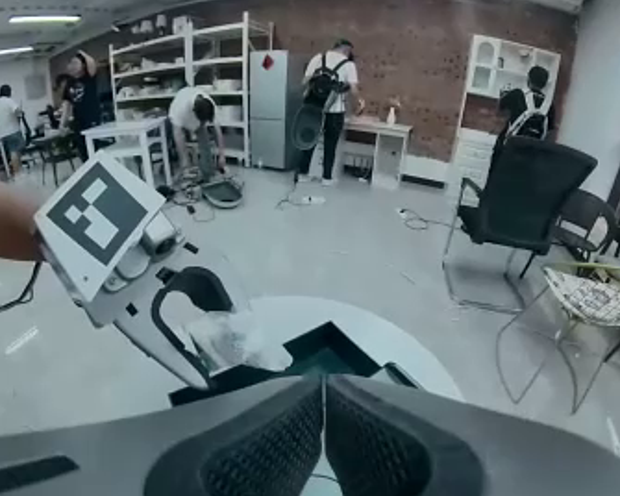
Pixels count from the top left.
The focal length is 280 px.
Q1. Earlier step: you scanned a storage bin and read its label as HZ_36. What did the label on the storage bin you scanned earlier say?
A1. The label on the storage bin said HZ_36.

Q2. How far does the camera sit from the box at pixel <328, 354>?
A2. 0.44 meters.

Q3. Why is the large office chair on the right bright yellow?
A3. The large office chair on the right is black, not bright yellow.

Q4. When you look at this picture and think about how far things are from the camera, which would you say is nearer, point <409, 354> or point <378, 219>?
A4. Point <409, 354>.

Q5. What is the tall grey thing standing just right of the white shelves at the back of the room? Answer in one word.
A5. Refrigerator

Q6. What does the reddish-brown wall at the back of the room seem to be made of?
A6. It seems to be made of brick.

